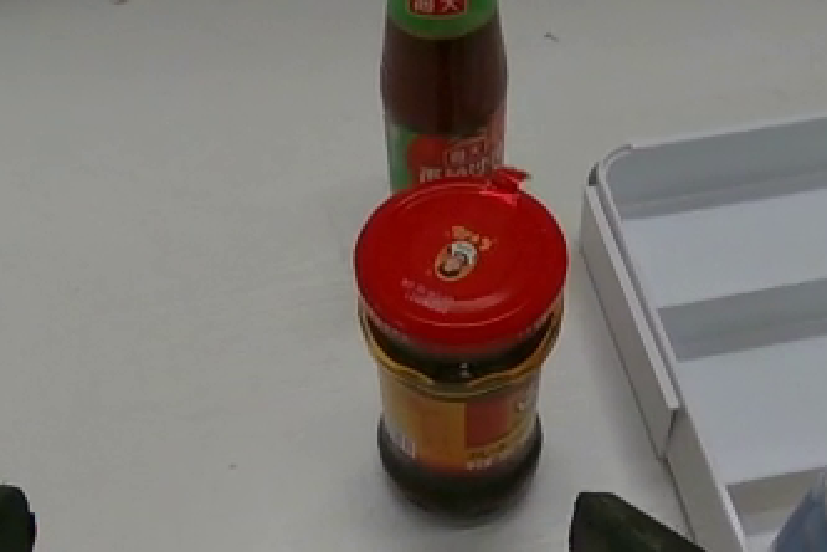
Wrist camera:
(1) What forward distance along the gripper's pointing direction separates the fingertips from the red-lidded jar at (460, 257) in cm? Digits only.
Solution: 14.1
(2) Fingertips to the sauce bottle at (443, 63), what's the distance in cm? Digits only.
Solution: 27.2
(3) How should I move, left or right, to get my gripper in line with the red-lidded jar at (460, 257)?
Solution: right
